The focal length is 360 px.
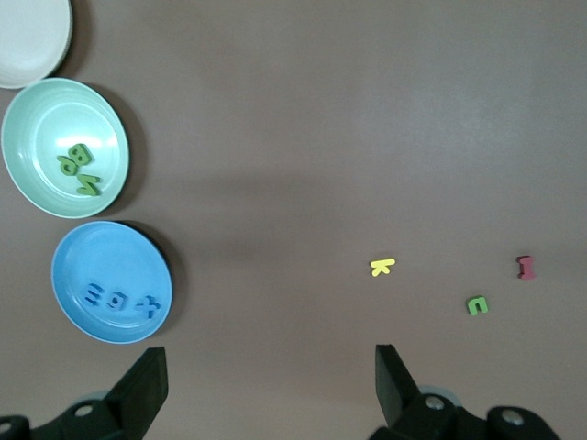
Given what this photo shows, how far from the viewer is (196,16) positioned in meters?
0.474

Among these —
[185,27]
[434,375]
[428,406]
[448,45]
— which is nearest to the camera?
[428,406]

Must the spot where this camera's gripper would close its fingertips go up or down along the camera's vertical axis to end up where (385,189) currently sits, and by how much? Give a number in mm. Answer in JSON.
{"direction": "up", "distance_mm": 104}

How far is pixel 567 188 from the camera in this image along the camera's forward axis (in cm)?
45.5

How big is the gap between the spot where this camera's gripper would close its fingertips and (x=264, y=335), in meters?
0.406

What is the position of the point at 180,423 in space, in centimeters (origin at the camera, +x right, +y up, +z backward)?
(-19.8, -34.7, -60.5)

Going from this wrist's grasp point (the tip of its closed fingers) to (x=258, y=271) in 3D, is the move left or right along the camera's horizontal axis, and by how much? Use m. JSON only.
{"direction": "left", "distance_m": 0.045}

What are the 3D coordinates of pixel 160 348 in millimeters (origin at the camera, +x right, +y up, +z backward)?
(-55, -52, -145)

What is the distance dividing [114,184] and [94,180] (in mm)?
32

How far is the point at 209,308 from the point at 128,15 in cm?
43.8

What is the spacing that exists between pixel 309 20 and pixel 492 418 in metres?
0.480

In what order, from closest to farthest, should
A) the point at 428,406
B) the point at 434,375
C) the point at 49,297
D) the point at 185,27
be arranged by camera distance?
the point at 428,406 < the point at 185,27 < the point at 434,375 < the point at 49,297

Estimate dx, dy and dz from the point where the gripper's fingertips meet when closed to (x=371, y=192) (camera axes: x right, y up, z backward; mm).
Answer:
(115, 99, -325)

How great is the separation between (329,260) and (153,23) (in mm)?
411

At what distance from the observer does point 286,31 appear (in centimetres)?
46.3

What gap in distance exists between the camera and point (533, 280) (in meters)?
0.483

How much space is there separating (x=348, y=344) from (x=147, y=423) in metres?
0.446

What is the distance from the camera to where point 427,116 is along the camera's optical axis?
461 millimetres

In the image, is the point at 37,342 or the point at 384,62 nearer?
the point at 384,62

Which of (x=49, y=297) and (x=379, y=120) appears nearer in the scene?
(x=379, y=120)

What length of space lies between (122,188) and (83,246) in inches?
4.50

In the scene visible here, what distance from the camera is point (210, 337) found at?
1.854 feet

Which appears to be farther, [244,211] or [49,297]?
[49,297]

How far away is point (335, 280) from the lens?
1.703 feet

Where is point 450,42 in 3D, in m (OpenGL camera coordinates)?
(0.195, 0.225, -0.441)

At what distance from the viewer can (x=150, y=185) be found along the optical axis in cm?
52.9

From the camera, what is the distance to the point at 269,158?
0.498 m
